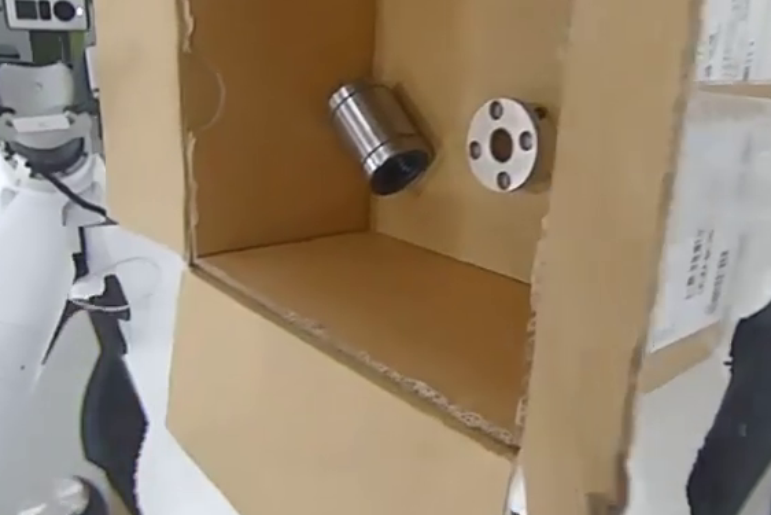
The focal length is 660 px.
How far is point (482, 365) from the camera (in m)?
0.311
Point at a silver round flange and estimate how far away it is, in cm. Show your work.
Position in the image: (504, 142)
Opposite edges: (505, 96), (507, 192)
Size in the image = √((507 - 505)² + (192 - 96)²) = 96 px
Physical size ≈ 5.8 cm
Depth = focal length · physical size / size in the image = 660 · 5.8 / 96 = 39.9 cm
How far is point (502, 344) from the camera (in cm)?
33.8
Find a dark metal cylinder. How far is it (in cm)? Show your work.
Position in the image: (376, 131)
Opposite edges: (352, 81), (413, 185)
Size in the image = √((413 - 352)² + (185 - 81)²) = 121 px
Physical size ≈ 8.2 cm
Depth = focal length · physical size / size in the image = 660 · 8.2 / 121 = 44.7 cm
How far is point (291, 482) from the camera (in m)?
0.347
